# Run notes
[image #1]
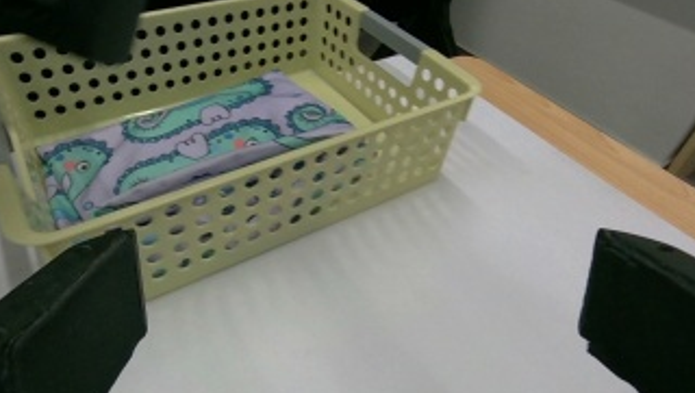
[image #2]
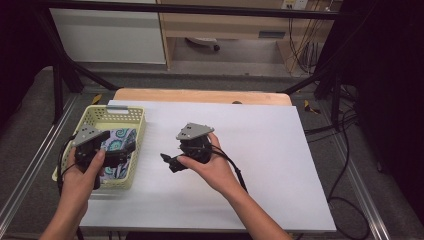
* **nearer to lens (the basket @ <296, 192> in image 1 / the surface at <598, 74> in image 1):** basket @ <296, 192> in image 1
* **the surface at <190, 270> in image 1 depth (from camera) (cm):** 27.3
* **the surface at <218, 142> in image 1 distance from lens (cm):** 33.9
